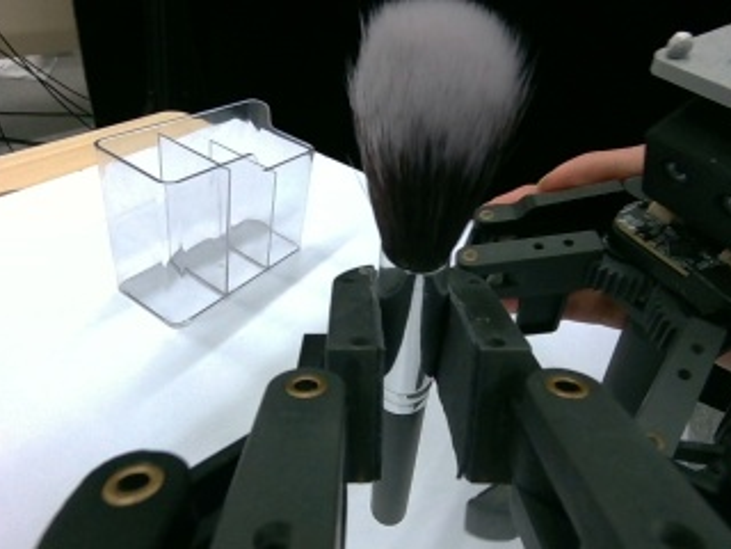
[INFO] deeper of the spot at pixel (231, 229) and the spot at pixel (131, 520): The spot at pixel (231, 229)
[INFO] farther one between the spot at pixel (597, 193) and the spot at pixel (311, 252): The spot at pixel (311, 252)
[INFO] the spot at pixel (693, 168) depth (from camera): 14.1 cm
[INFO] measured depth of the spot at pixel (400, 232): 7.8 cm
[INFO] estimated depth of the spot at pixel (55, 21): 141.1 cm
